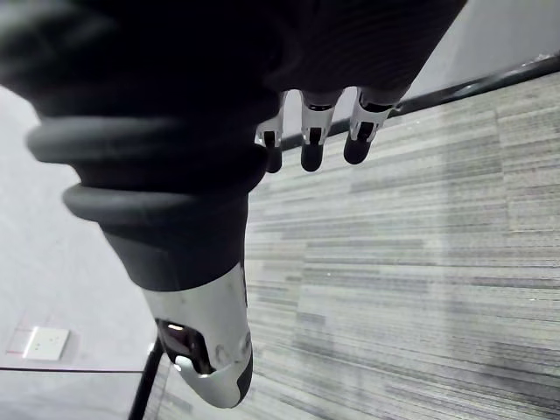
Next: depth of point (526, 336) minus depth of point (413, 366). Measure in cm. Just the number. -8.2
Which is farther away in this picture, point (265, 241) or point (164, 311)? point (265, 241)
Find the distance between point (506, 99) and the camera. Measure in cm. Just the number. 66.5
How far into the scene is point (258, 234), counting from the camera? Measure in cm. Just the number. 100.6
